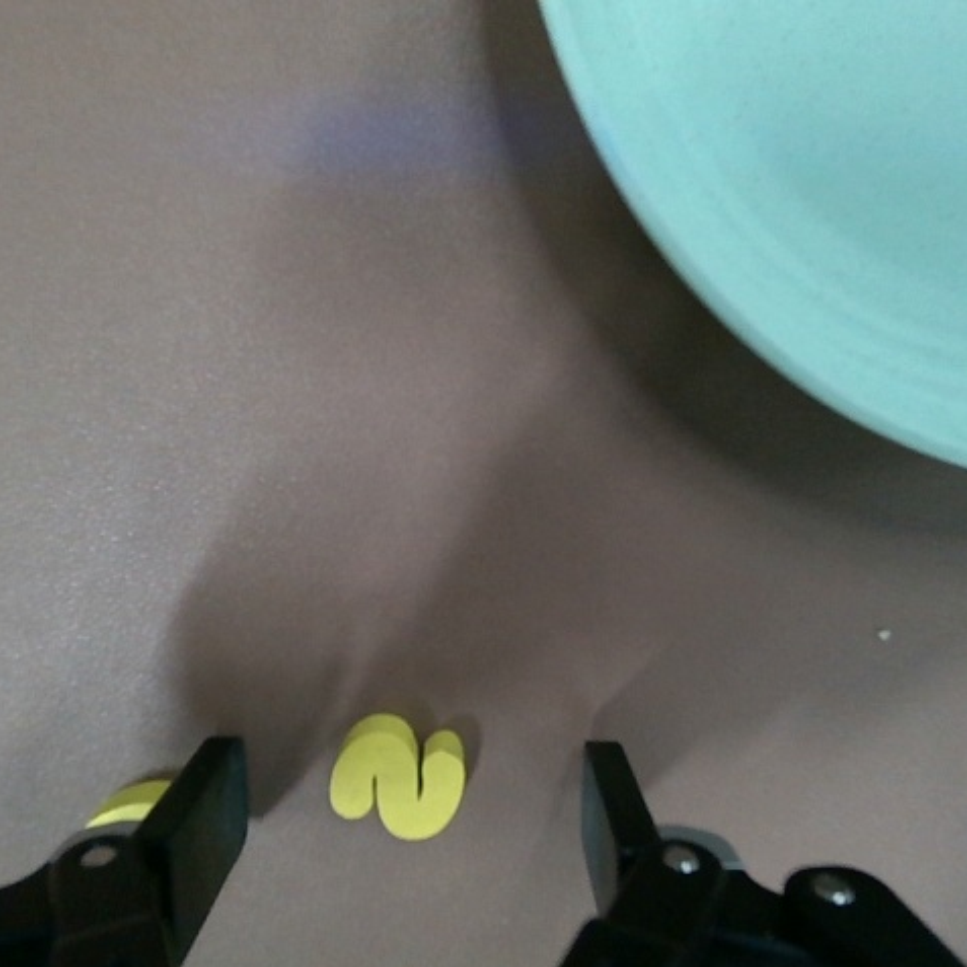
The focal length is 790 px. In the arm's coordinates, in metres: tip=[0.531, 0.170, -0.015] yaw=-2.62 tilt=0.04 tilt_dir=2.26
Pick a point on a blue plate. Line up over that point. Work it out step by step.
Blue plate: at (878, 181)
Where the gripper would land: (419, 775)
Gap right in the image ≈ 0.081 m
Gap up in the image ≈ 0.114 m
Image right, in the arm's axes = (cos(yaw), sin(yaw)) = (cos(-2.62), sin(-2.62)) = (-0.867, -0.498)
Image up, in the arm's axes = (-sin(yaw), cos(yaw)) = (0.498, -0.867)
Move = gap right * image right + gap up * image up = 0.081 * (-0.867, -0.498) + 0.114 * (0.498, -0.867) = (-0.013, -0.139) m
Target = tip + move = (0.531, 0.170) + (-0.013, -0.139) = (0.518, 0.031) m
Length of the move = sqrt((-0.013)^2 + (-0.139)^2) = 0.140 m
Lined up already (within 0.02 m)? 0.140 >= 0.02, so no
